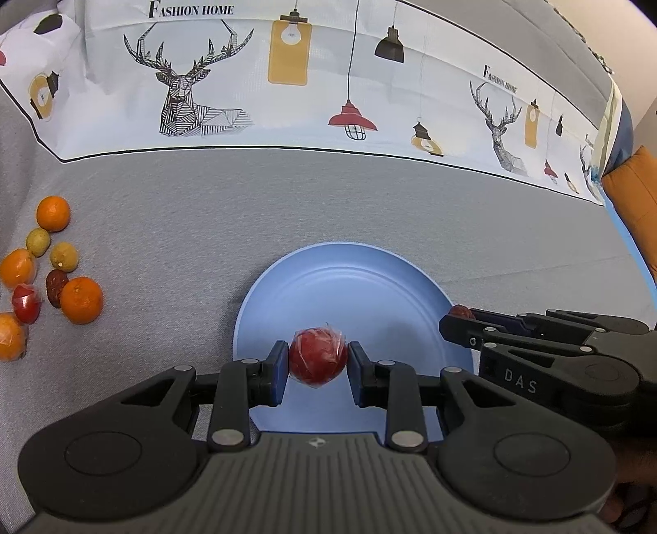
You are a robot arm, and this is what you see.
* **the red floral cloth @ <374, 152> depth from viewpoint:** not in view
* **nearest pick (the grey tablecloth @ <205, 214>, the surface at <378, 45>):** the grey tablecloth @ <205, 214>
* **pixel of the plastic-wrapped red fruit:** <317, 355>
